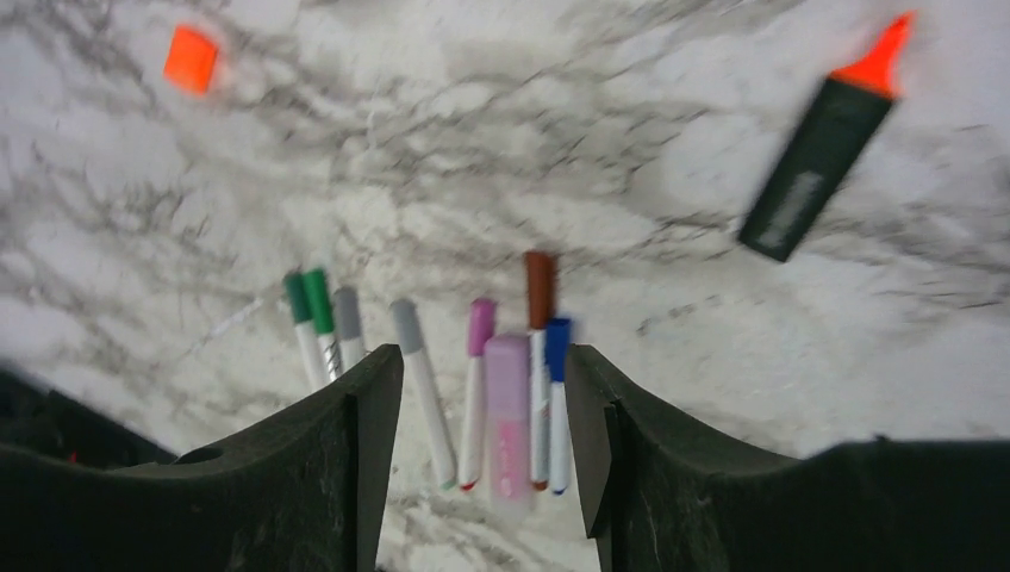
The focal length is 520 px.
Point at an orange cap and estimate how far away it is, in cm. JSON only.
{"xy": [191, 57], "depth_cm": 29.6}
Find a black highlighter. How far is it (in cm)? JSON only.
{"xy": [822, 155], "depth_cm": 20.2}
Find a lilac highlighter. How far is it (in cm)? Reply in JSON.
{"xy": [509, 411], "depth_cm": 28.2}
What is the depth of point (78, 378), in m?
0.448
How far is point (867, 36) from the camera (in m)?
0.197
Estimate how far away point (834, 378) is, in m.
0.236
